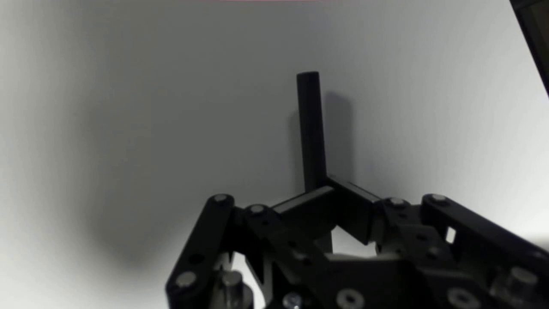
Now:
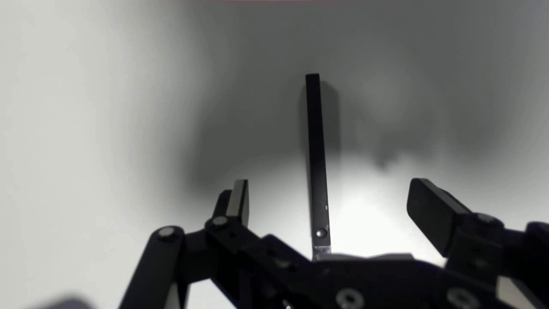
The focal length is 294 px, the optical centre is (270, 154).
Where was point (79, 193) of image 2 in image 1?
out of view
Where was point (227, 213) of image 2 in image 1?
on the gripper
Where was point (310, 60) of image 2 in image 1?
[230, 66]
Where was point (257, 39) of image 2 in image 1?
[157, 47]
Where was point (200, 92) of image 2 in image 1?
[94, 124]
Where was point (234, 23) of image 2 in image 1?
[123, 30]
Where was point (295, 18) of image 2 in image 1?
[201, 15]
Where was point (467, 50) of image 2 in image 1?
[404, 32]
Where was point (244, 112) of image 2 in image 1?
[158, 141]
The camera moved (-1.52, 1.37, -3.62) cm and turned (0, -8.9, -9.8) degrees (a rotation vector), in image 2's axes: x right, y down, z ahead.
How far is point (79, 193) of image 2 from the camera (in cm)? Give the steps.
Match in image 1: out of view, so can't triangulate
Estimated depth ≈ 22.2 cm
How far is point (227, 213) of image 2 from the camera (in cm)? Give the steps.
Match in image 1: it moves with the camera, so can't triangulate
Estimated depth ≈ 12.1 cm
